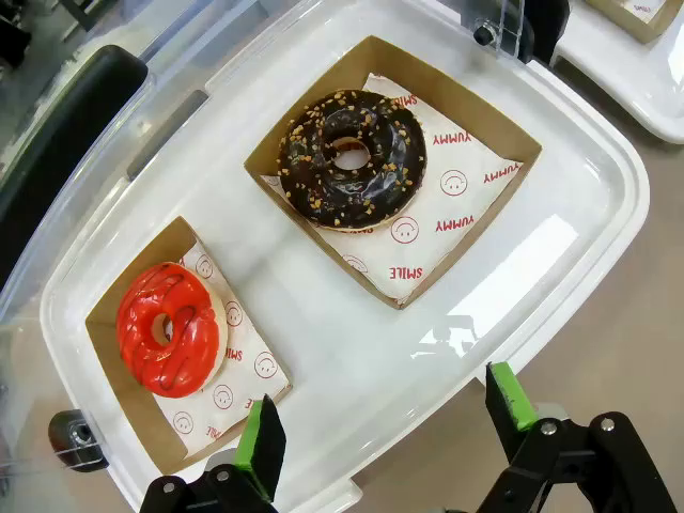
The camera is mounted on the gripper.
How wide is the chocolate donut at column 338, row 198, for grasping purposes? 9.0 centimetres
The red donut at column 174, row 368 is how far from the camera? 23.9 centimetres
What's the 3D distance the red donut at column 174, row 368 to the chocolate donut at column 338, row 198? 15.6 centimetres
